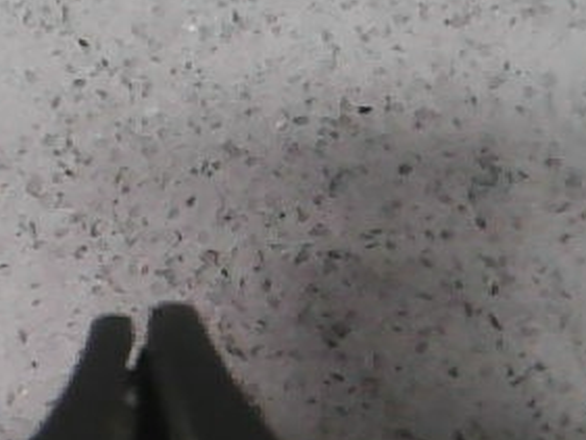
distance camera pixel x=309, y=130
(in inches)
8.5 in.
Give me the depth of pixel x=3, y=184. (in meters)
Estimated at 0.202 m.
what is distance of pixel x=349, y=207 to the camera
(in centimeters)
I'd estimate 21.6 cm.
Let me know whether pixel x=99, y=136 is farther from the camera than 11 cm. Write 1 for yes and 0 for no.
1
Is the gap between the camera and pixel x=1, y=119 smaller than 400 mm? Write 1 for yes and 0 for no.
1
